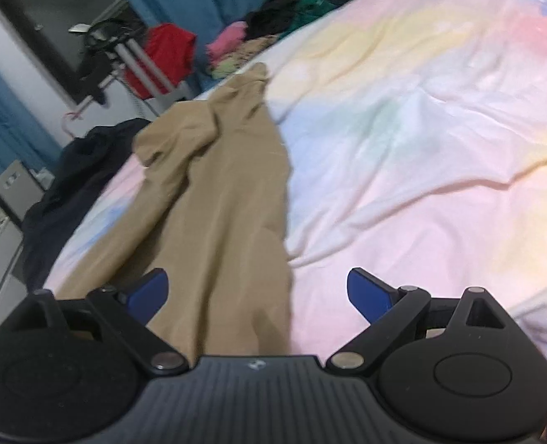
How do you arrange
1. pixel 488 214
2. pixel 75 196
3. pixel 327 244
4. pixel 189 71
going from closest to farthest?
pixel 488 214
pixel 327 244
pixel 75 196
pixel 189 71

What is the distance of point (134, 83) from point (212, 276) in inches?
46.64

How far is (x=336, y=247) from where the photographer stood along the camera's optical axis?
0.236m

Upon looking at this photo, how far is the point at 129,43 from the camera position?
3.370ft

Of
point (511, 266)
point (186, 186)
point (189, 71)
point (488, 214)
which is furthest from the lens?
point (189, 71)

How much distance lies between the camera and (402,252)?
19.7 centimetres

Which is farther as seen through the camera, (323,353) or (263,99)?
(263,99)

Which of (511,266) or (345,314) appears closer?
(511,266)

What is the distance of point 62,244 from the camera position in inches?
21.87

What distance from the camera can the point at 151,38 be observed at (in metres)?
1.069

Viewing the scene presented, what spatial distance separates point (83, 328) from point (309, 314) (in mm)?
162

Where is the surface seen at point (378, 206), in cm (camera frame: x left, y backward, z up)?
(-8.0, -22.5, 1.1)

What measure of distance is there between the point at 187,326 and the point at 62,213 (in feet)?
1.735

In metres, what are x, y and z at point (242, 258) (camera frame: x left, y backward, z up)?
(0.026, -0.260, -0.031)

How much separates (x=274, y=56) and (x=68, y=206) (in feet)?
1.832

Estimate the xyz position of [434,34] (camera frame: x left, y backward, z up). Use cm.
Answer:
(-25.5, -36.4, 28.3)

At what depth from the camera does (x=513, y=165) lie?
178mm

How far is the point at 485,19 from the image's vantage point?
0.313 m

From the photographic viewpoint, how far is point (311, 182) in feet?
1.008

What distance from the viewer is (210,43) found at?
4.311 ft

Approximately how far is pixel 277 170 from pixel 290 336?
180 mm

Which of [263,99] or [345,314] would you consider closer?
[345,314]

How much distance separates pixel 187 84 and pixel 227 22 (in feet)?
1.287
